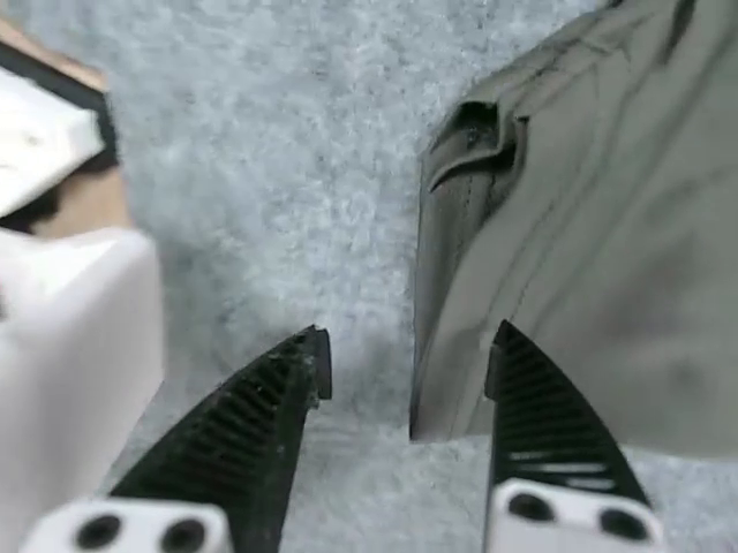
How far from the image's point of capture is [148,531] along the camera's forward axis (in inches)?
2.76

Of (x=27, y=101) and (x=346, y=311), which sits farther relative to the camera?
(x=346, y=311)

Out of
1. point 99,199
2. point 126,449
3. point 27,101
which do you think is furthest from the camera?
point 126,449

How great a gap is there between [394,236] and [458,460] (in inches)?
3.37

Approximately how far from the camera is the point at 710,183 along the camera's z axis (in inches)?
5.01

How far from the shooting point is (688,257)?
5.29 inches

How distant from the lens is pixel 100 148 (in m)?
0.129

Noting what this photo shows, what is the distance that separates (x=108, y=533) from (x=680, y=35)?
14.3 centimetres

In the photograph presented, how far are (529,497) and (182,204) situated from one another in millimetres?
106

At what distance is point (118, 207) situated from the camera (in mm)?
138

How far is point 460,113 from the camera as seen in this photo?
0.406 ft

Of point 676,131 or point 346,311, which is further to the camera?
point 346,311

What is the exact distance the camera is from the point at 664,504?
0.184 m

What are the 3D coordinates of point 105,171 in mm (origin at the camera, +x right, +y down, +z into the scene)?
(-65, -25, 133)

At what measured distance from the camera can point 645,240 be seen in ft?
0.432

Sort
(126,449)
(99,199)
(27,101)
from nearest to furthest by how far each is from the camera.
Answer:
1. (27,101)
2. (99,199)
3. (126,449)

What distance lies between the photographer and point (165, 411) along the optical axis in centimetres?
16.9

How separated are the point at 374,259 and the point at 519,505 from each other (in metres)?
0.080

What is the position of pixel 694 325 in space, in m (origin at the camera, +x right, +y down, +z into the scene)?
(0.088, 0.015, 0.140)

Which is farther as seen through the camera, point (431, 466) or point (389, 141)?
point (431, 466)

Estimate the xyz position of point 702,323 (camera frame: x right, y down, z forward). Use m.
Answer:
(0.090, 0.014, 0.139)

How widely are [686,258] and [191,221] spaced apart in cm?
12.9

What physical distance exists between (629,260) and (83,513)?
0.128 metres
